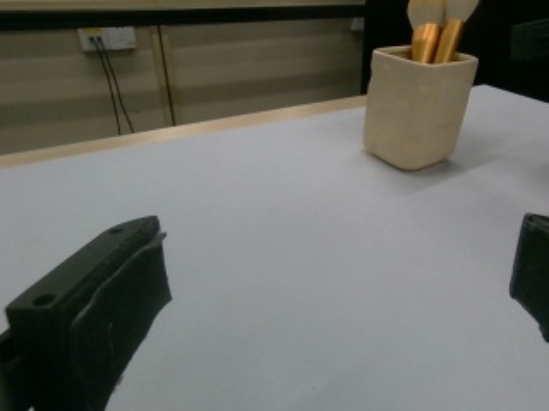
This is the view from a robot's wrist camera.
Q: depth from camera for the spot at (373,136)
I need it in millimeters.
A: The depth is 392 millimeters.
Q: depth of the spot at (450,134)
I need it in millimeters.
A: I'd say 368 millimeters.
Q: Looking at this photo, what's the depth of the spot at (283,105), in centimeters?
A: Close to 180.4 centimeters.
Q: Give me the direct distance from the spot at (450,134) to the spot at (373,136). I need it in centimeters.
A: About 7.8 centimeters apart.
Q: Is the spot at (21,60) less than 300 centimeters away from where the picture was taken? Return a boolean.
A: true
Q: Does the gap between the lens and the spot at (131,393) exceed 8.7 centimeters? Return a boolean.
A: true
